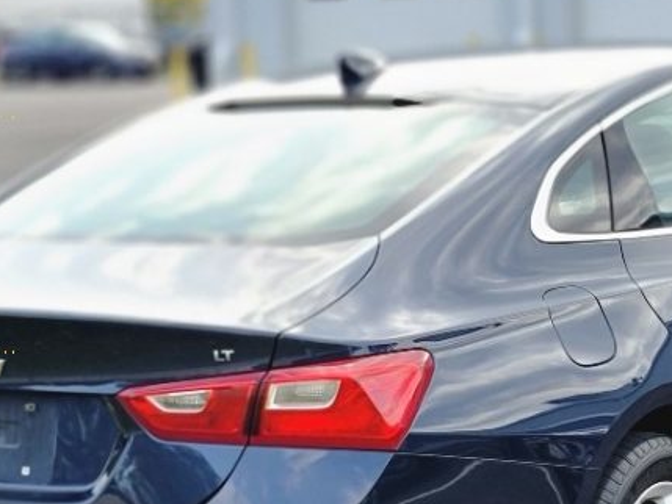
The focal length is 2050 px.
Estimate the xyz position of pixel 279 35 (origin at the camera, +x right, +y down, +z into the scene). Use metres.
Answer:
(-0.77, -3.00, 28.72)

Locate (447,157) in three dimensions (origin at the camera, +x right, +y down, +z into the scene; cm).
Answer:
(26, -22, 478)

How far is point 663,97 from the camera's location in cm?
516

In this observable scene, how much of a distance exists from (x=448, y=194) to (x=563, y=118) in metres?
0.48

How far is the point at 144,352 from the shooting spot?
3.92 metres

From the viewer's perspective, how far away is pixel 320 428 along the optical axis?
151 inches

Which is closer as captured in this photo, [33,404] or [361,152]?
[33,404]

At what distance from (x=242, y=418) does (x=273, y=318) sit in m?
0.24

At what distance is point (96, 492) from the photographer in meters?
3.87

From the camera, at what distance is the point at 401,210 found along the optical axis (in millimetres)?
4510

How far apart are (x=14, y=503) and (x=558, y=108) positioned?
1.73 m

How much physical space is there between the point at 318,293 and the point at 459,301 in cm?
31

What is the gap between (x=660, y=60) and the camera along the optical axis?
5.37 meters

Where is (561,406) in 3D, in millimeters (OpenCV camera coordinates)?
(462, 315, 4182)

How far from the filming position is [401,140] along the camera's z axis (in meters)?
4.98

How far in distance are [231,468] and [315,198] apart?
1.08 m

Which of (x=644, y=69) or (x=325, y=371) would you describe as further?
(x=644, y=69)

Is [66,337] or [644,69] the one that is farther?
[644,69]

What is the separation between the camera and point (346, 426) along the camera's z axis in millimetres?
3847

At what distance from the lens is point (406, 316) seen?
13.4ft

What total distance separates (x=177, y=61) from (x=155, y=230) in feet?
149
